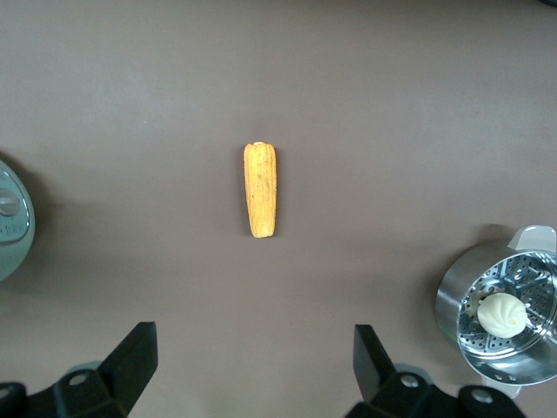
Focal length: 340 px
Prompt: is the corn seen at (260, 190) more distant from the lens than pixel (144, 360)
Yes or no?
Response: yes

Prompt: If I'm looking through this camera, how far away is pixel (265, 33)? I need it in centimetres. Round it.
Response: Its depth is about 54 cm.

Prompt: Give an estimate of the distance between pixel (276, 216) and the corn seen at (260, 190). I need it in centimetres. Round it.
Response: Roughly 7 cm in a straight line.

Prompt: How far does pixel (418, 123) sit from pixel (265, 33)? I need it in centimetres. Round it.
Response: My estimate is 29 cm.

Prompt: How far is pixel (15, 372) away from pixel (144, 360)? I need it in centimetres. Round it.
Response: Just about 70 cm.

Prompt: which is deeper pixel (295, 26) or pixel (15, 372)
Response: It's pixel (15, 372).

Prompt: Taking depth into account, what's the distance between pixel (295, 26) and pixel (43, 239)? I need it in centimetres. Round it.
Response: Around 56 cm.

